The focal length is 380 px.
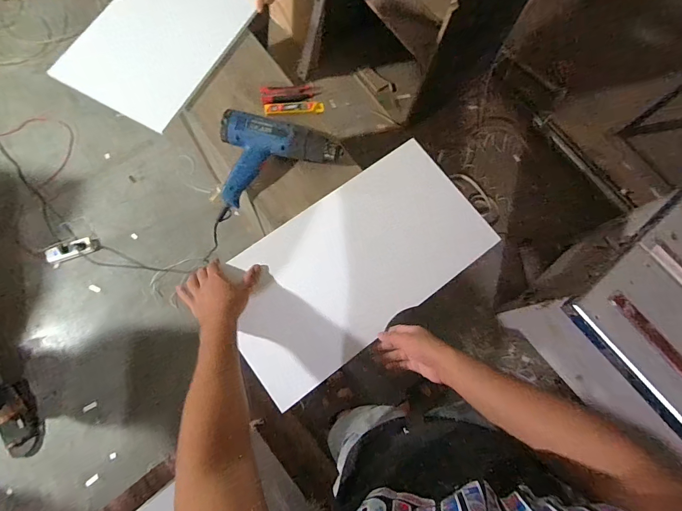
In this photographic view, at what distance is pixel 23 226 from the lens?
145.8 cm

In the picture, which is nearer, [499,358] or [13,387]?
[13,387]

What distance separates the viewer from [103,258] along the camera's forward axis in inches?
58.69

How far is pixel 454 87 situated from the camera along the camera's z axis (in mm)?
1674

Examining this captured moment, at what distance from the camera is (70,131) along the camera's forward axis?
1.685m

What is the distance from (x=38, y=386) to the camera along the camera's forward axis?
1.328 m

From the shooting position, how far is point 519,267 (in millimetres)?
1667

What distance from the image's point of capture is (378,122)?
6.018 ft

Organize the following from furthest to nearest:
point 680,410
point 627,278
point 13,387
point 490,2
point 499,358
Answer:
point 499,358, point 13,387, point 490,2, point 627,278, point 680,410

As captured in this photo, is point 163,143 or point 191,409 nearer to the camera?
point 191,409

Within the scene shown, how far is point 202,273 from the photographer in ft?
2.354

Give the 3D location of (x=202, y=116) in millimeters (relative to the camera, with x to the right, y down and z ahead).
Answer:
(-320, -321, 869)

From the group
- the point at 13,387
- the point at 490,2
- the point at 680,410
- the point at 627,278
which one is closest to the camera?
the point at 680,410

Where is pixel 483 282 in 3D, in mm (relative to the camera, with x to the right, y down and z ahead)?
(619, 117, 1636)

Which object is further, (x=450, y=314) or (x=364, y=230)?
(x=450, y=314)

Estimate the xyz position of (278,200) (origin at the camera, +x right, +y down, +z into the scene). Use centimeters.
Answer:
(-13.3, -11.8, 80.5)

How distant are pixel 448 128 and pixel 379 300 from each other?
126.4 centimetres

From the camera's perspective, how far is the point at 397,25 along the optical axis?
1509mm

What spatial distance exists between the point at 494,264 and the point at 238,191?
4.113 feet

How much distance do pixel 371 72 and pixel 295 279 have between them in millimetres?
1371

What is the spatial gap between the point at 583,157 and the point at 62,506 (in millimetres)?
2449

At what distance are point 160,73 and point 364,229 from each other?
2.282ft

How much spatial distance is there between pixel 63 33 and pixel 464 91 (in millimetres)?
2029
